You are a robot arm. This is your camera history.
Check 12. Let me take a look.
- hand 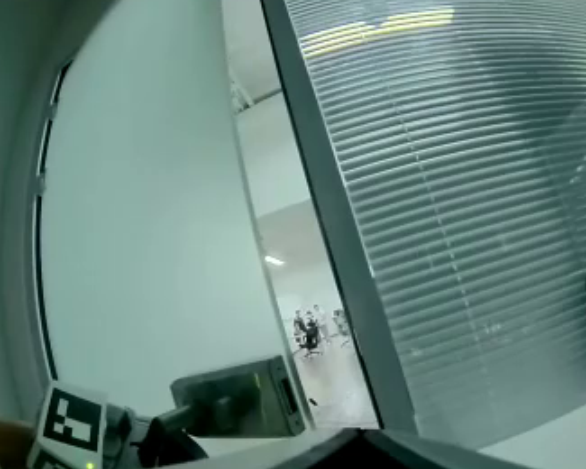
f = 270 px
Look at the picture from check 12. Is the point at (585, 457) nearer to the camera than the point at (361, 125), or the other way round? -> The point at (585, 457)
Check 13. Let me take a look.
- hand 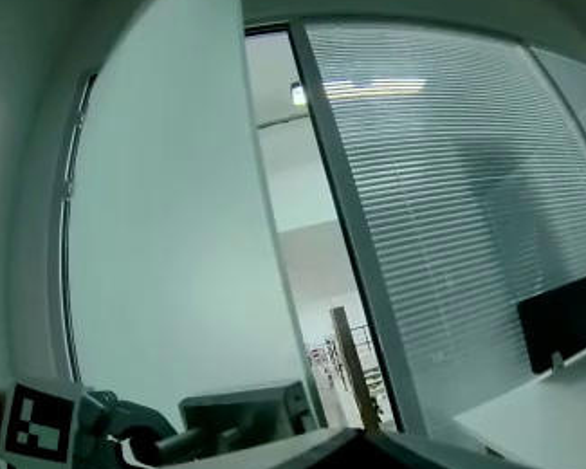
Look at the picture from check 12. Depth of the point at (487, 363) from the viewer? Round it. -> 34 centimeters
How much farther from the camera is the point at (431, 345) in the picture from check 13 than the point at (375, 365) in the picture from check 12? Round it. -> 19 centimeters
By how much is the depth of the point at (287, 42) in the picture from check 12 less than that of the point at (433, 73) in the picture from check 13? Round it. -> 30 centimeters
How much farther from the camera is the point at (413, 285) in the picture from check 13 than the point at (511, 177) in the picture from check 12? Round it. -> 23 centimeters
